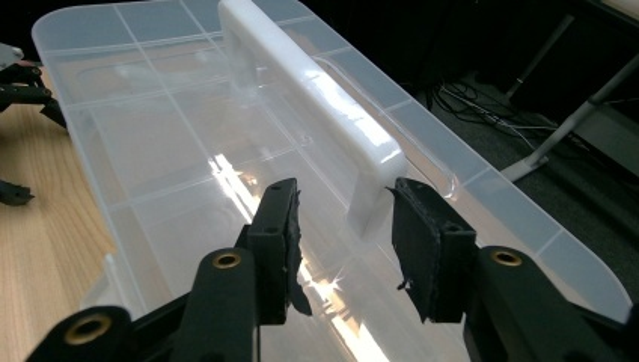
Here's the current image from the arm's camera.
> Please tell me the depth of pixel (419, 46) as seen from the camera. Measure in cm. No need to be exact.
Depth: 142 cm.
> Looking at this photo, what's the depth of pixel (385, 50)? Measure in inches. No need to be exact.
The camera is 60 in from pixel (385, 50).
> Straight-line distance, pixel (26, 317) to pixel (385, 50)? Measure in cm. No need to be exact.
approx 157 cm
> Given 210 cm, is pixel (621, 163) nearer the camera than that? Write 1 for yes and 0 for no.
1
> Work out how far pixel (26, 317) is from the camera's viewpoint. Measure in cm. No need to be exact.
Somewhere near 25 cm.
